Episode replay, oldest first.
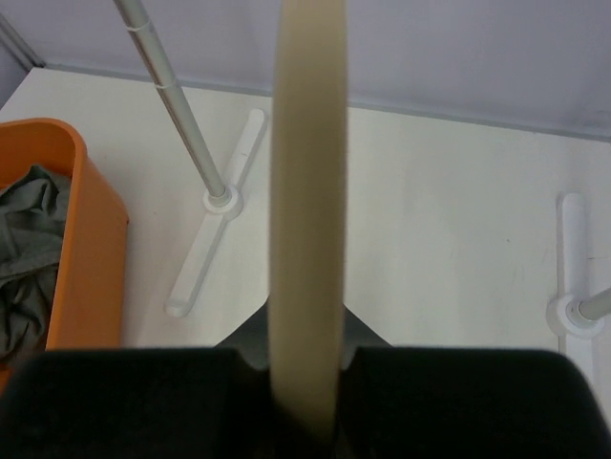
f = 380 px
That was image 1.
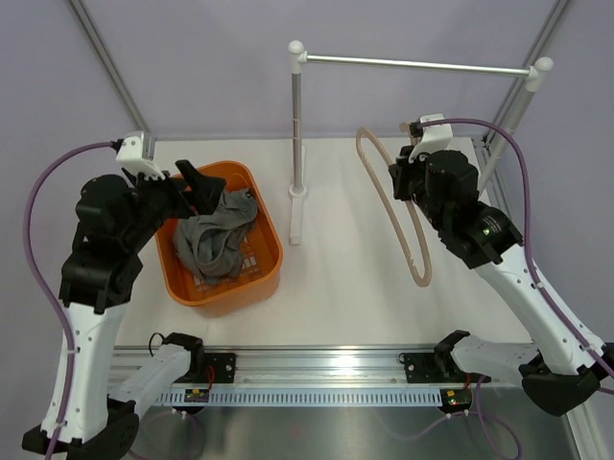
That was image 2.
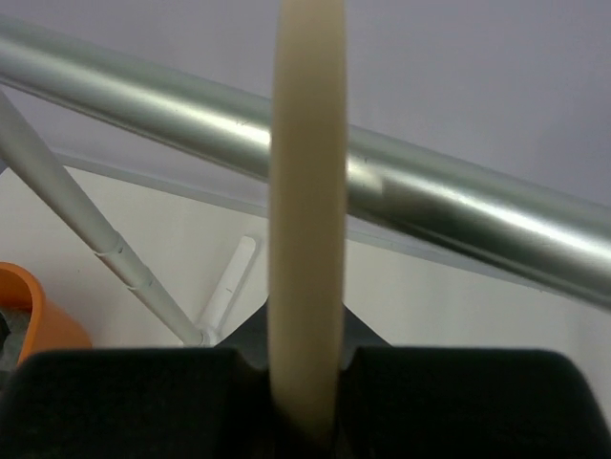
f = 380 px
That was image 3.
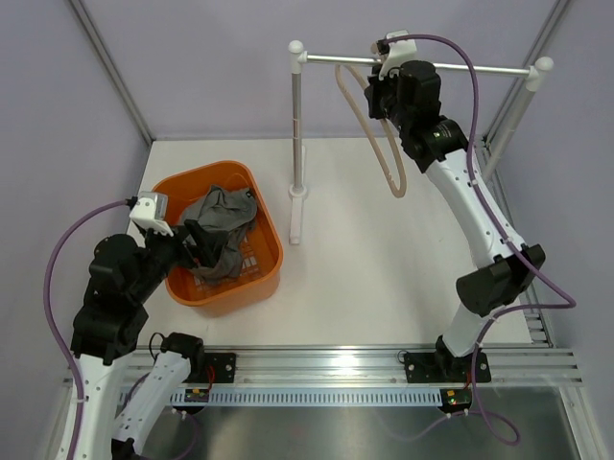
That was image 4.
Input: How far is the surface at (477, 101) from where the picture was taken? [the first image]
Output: 626 millimeters.
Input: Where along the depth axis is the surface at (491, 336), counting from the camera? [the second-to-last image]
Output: 548 millimeters.
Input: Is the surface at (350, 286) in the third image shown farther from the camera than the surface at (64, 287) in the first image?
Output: Yes.
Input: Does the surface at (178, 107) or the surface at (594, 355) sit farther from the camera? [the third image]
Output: The surface at (594, 355).
